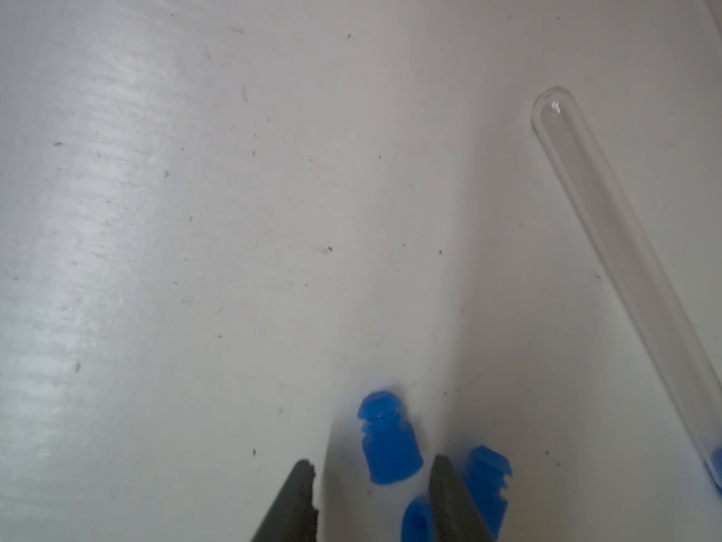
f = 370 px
- Can I get the width of the blue stopper @ column 390, row 443?
- 1.5cm
- Depth estimate for the blue stopper @ column 390, row 443, please.
(A) 23.5cm (B) 4.9cm (C) 51.2cm (D) 10.8cm
- (D)
